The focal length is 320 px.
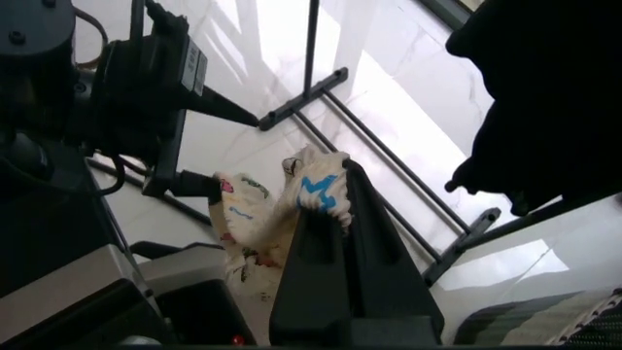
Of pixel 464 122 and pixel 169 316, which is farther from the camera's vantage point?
pixel 464 122

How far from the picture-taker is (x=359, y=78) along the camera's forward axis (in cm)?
116.8

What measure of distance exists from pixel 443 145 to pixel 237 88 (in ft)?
2.427

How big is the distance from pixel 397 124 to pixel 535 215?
1.827 ft

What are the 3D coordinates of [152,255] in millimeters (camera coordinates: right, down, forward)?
(-334, 168, 657)

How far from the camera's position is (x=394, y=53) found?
4.024 feet

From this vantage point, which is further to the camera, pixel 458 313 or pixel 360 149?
pixel 360 149

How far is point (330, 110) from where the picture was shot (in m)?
1.106

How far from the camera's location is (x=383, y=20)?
4.238 feet

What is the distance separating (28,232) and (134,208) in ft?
1.794

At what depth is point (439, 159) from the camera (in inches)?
41.39

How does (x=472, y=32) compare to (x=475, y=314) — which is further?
(x=475, y=314)

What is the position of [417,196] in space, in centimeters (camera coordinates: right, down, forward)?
(33.5, 6.8, 99.3)

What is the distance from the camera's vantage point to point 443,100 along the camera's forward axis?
1.150 metres

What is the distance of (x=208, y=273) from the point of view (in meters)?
0.639

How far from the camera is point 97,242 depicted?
38.4cm

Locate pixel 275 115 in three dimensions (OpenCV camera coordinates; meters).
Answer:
(-0.116, -0.196, 1.030)

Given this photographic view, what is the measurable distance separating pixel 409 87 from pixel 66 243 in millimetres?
1105

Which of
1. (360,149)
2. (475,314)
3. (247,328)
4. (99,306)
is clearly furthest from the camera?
(360,149)

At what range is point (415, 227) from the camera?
954 millimetres

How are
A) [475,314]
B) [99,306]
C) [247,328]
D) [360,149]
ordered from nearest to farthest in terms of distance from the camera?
1. [99,306]
2. [247,328]
3. [475,314]
4. [360,149]

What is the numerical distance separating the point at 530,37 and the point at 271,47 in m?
0.996

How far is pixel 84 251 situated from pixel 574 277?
1224 millimetres
